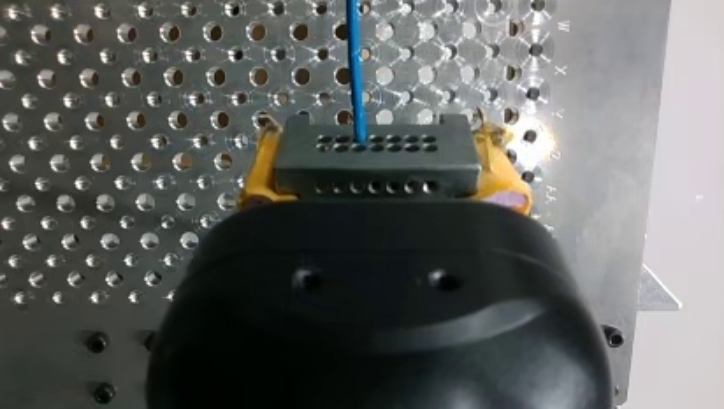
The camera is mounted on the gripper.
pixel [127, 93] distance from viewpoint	252mm
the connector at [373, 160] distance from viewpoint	122mm
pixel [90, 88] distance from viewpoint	251mm
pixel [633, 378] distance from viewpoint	311mm
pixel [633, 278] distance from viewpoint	276mm
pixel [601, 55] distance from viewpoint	253mm
